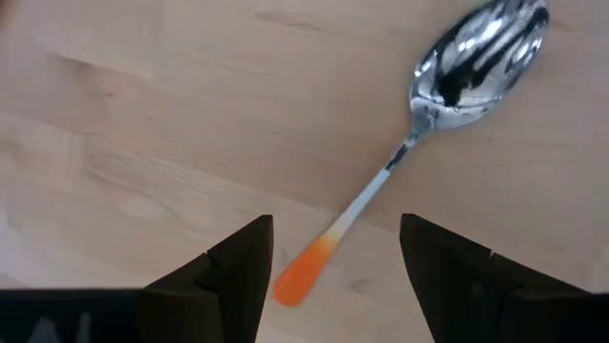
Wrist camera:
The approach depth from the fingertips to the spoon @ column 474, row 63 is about 2.1in.
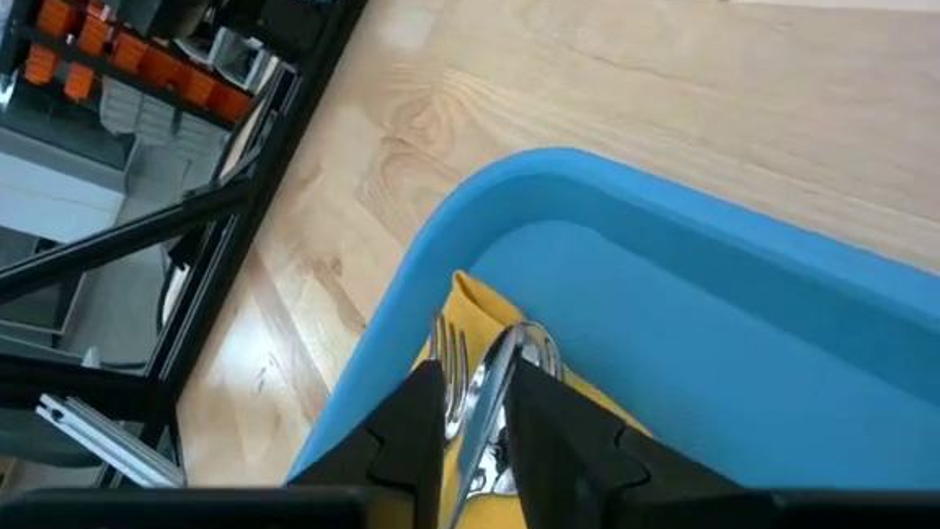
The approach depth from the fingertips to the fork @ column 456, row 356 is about 2.9in.
